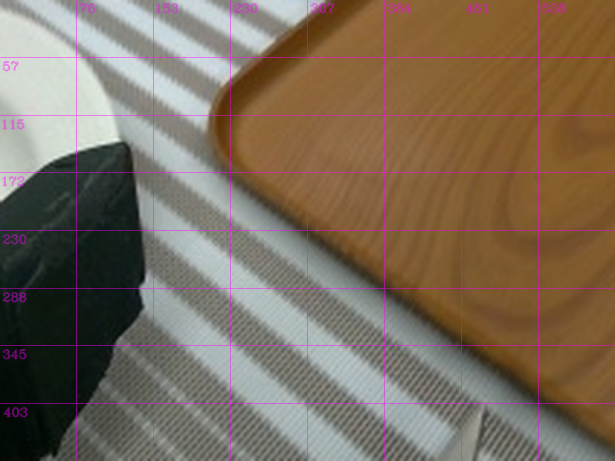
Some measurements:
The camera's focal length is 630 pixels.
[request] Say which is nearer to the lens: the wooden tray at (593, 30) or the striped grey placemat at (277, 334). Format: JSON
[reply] {"answer": "striped grey placemat"}
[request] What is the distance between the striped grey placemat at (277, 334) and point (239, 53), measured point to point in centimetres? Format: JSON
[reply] {"answer_cm": 13.5}
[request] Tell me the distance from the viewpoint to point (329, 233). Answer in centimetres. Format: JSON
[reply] {"answer_cm": 22.4}
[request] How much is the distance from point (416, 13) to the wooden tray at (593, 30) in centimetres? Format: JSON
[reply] {"answer_cm": 7.9}
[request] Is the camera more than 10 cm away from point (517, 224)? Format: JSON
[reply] {"answer": true}
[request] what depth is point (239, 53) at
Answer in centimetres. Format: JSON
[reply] {"answer_cm": 28.0}
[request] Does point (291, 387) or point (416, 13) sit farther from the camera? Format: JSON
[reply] {"answer": "point (416, 13)"}
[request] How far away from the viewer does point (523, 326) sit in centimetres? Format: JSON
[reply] {"answer_cm": 20.4}
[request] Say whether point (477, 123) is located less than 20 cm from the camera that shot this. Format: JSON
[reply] {"answer": false}
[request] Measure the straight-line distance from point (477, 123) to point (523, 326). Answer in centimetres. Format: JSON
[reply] {"answer_cm": 8.6}
